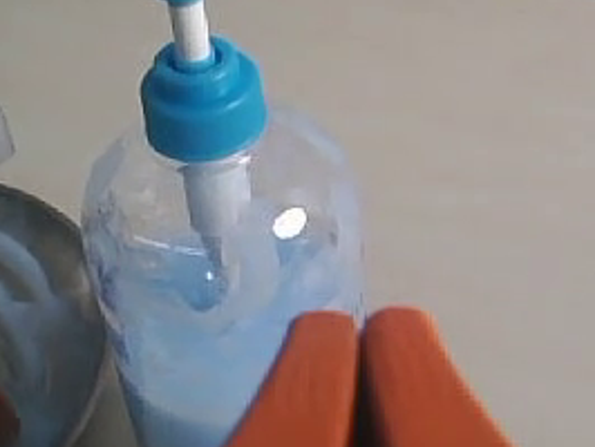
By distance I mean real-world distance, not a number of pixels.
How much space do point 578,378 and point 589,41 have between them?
25.5 cm

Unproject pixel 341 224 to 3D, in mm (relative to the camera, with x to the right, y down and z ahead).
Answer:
(13, 0, 339)

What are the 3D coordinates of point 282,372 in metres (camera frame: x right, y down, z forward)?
(-0.001, 0.013, 0.103)

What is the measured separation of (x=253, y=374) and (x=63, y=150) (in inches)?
13.05

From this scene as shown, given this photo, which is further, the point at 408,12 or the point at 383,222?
the point at 408,12

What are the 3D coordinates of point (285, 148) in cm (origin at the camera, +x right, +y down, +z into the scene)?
(-0.4, -2.2, 33.0)

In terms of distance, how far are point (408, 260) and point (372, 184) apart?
60 mm

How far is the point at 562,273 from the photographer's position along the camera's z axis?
1.743 ft

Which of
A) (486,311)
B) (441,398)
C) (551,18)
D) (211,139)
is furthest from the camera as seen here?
(551,18)

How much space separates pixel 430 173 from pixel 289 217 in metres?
0.275

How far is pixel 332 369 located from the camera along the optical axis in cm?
10.3

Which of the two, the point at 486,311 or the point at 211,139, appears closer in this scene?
the point at 211,139

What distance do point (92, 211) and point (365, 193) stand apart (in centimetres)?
26.1

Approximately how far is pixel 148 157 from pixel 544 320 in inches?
9.84

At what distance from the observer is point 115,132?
0.647 meters

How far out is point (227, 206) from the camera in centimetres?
32.0

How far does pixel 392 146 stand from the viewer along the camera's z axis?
2.009 ft

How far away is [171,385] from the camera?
35.2 cm

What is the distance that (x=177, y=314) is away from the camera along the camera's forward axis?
33.4 cm

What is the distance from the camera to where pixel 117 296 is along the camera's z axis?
34.2 centimetres

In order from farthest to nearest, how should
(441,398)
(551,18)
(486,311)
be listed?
(551,18)
(486,311)
(441,398)

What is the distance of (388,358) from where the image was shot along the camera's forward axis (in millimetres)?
105

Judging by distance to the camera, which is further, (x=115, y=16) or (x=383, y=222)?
(x=115, y=16)
